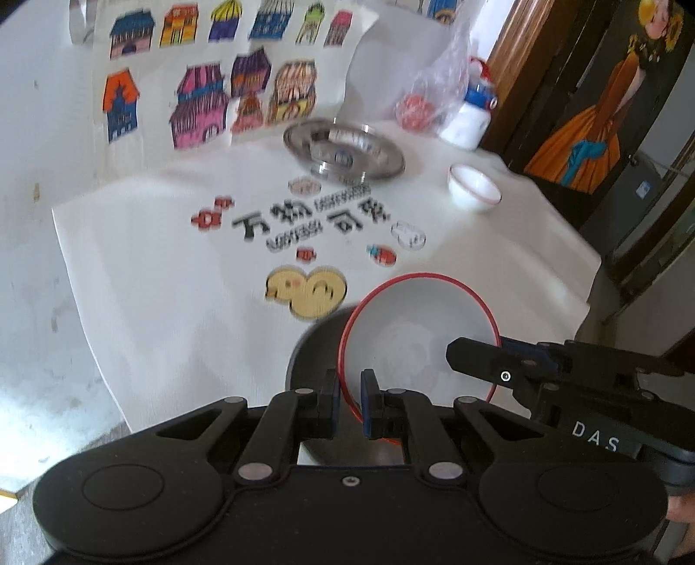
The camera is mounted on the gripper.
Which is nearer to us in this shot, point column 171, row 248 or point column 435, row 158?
point column 171, row 248

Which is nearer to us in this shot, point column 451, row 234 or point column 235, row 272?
point column 235, row 272

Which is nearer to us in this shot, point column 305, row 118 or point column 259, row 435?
point column 259, row 435

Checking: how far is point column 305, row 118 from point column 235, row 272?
approx. 30.8 centimeters

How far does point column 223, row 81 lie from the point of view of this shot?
approx. 30.4 centimeters

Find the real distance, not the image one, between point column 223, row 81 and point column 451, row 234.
approx. 34.6 centimeters

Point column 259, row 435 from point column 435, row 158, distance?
approx. 56.4 centimeters

